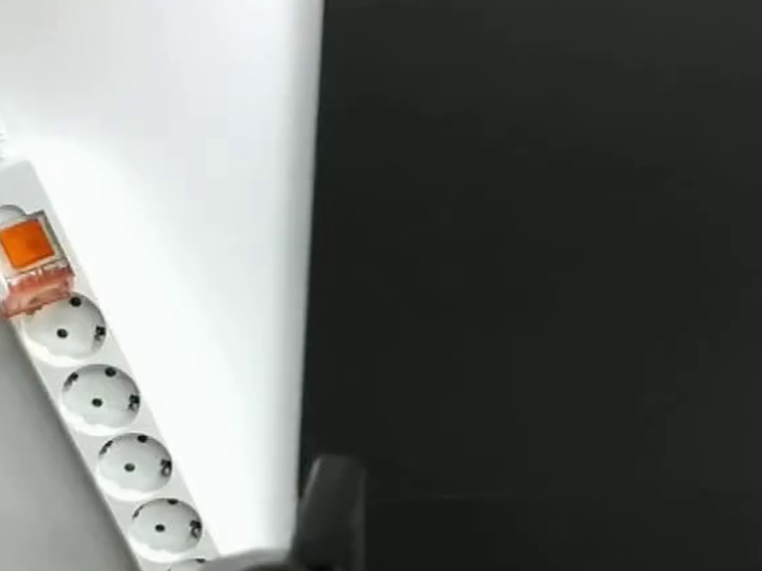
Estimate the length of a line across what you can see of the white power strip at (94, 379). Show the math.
True span: about 4.2 cm
Endpoints: (51, 401), (126, 363)
Span in the image = sqrt((126 - 51)^2 + (401 - 363)^2) = 84 px
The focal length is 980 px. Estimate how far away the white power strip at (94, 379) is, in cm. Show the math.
Depth = focal length * true span / span in the image = 980 * 4.2 / 84 = 49.0 cm
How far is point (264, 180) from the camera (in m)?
0.53
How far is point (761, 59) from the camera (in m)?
0.56
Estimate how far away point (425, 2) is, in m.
0.51
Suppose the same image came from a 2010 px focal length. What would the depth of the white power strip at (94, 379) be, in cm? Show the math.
Depth = focal length * true span / span in the image = 2010 * 4.2 / 84 = 100.5 cm
